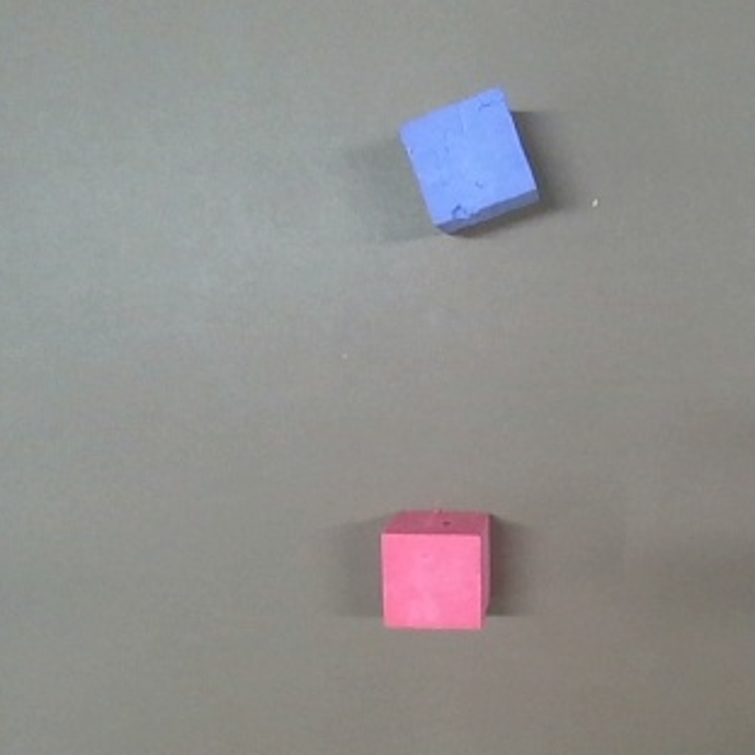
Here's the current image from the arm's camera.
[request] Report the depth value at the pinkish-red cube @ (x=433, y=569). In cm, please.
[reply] 56.2 centimetres.
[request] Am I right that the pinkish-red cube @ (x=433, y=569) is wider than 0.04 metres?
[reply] Yep.
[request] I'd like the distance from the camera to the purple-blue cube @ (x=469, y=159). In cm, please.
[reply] 51.9 centimetres.
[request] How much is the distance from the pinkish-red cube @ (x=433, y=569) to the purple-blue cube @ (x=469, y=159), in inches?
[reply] 9.3 inches.
